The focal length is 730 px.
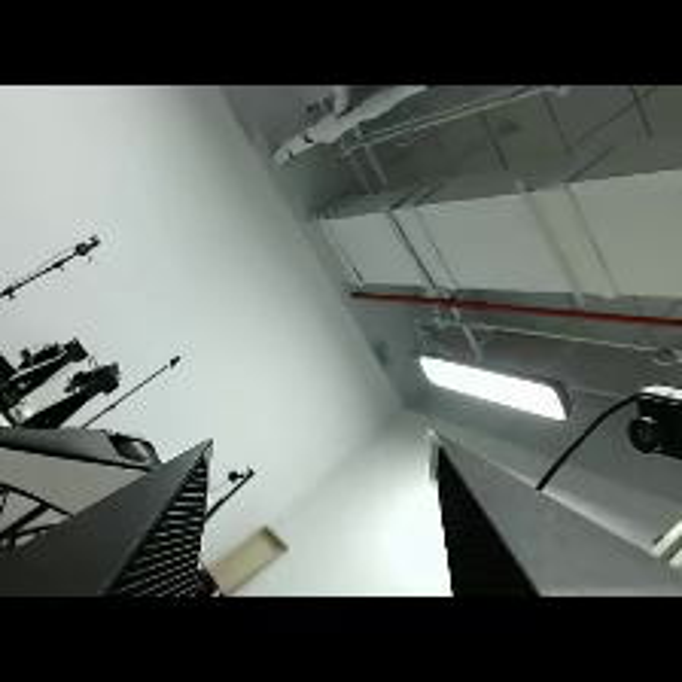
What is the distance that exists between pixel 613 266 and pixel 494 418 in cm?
211.1

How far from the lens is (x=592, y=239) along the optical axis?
9.284 feet

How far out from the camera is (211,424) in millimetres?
4820

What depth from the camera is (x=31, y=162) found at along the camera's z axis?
13.258ft

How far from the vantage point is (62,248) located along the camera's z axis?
4.190 meters

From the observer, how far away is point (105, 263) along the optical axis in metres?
4.324

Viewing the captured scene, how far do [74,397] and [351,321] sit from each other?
3.015m

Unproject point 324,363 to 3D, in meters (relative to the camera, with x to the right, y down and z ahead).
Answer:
(0.045, 0.084, 5.212)

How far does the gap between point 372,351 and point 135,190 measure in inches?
81.41

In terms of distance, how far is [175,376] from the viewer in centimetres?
464.5

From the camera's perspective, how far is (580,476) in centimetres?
385.4

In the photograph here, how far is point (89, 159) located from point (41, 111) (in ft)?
1.162

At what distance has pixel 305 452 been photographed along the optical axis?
17.181ft

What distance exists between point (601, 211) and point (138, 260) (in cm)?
274.2

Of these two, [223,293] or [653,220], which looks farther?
[223,293]

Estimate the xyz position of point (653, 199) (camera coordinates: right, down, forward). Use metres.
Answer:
(1.128, -0.515, 2.459)

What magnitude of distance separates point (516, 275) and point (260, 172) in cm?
203.4

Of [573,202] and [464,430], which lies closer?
[573,202]

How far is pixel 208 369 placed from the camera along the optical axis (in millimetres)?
4756

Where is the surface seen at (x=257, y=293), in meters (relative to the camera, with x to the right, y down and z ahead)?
(-0.403, -0.388, 4.863)
